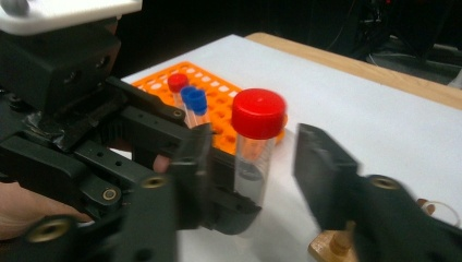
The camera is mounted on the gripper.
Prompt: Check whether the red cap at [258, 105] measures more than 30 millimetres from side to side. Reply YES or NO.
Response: NO

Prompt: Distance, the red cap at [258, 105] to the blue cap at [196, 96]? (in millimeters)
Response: 146

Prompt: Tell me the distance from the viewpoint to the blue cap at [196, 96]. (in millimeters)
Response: 208

